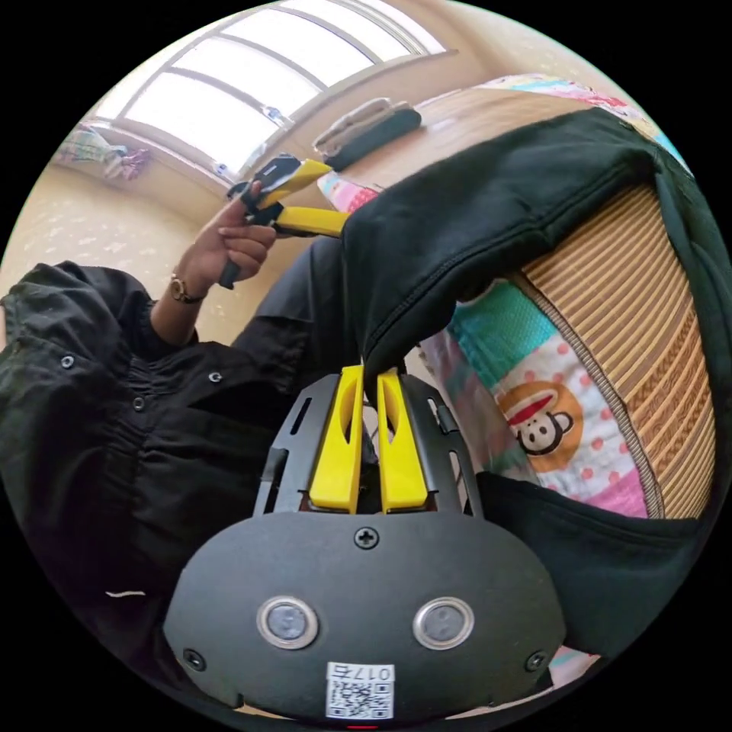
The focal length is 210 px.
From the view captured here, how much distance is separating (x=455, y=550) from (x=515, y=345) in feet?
0.61

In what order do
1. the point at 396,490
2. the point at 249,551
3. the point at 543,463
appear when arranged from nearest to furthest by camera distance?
the point at 249,551 < the point at 396,490 < the point at 543,463

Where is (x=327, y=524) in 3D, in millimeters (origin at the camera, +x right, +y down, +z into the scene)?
(-9, 38, 46)

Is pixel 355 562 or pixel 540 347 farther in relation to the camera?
pixel 540 347

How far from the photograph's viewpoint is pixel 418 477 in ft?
0.21

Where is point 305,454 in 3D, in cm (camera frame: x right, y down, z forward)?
(-2.0, 2.8, 7.1)

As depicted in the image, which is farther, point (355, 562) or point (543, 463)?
point (543, 463)

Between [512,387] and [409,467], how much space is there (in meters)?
0.16

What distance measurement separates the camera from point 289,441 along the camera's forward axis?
0.248ft

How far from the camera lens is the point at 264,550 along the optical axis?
1.55 inches

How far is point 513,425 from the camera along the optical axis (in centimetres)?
17.0

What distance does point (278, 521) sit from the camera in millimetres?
46

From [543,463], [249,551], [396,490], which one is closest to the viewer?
[249,551]

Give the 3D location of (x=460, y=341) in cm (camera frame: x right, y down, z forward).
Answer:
(10.9, -3.7, 22.5)

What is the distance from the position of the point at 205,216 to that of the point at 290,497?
2080 mm

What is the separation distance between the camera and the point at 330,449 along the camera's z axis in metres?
0.07

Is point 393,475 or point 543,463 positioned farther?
point 543,463

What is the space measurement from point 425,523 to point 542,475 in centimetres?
17.9

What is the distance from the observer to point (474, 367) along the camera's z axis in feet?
0.69

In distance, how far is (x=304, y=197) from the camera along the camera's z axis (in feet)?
4.11

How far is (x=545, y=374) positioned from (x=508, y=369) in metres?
0.04

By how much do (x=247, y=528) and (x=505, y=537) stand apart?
0.232 ft

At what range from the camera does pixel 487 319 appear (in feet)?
0.63
